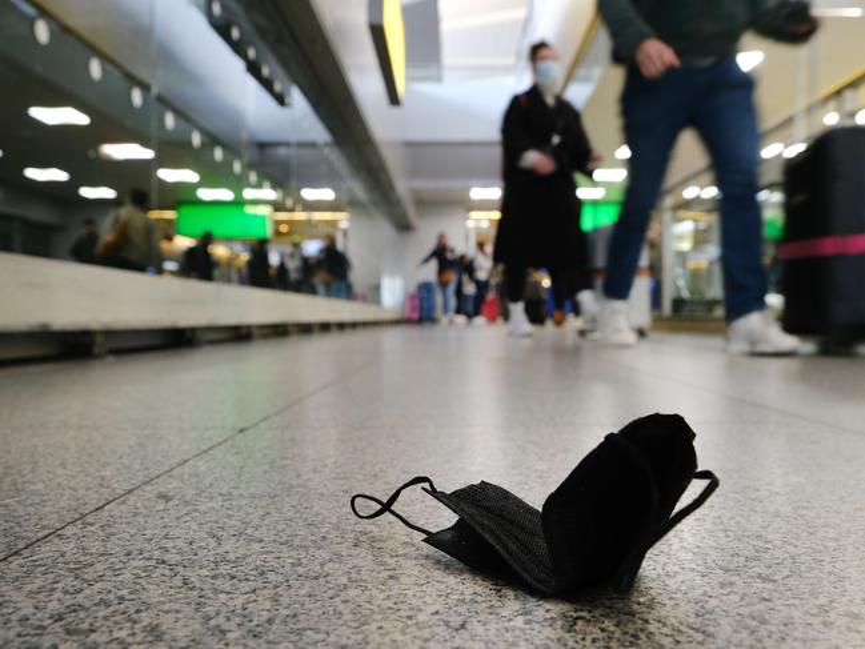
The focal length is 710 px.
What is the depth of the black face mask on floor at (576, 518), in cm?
52.4
